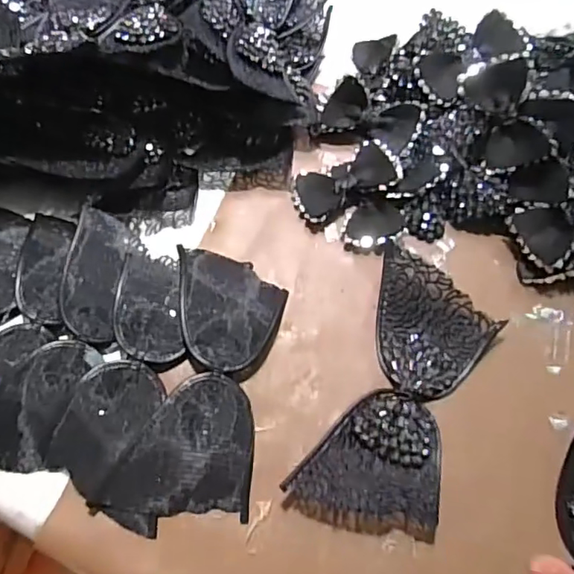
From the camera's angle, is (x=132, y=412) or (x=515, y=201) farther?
(x=515, y=201)

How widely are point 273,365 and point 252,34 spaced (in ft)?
0.97

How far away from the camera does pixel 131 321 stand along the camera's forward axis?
407 mm

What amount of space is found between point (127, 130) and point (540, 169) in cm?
35.2

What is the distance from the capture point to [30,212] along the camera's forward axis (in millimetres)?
464

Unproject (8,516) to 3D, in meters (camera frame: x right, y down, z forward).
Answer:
(-0.193, 0.157, 0.367)

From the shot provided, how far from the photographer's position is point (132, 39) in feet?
1.43

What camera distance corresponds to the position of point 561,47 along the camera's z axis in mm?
452

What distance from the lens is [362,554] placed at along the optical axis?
14.64 inches

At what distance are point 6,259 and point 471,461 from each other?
40.0cm

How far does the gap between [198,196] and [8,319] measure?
19.0 cm

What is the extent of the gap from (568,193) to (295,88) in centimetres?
25.3

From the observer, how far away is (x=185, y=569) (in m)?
0.36

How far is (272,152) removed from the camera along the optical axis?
19.46 inches

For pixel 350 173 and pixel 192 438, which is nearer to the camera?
pixel 192 438

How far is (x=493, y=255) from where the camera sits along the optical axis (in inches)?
18.43

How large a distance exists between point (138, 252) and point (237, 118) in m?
0.16

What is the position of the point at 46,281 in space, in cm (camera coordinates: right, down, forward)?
(-19.4, -0.4, 41.5)

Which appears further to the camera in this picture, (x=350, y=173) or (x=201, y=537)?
(x=350, y=173)

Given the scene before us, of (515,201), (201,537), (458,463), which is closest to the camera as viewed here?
(201,537)

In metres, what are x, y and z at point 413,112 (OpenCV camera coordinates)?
(0.112, -0.156, 0.474)

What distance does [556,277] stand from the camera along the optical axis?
0.45 meters

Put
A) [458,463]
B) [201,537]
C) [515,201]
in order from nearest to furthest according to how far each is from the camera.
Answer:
[201,537], [458,463], [515,201]
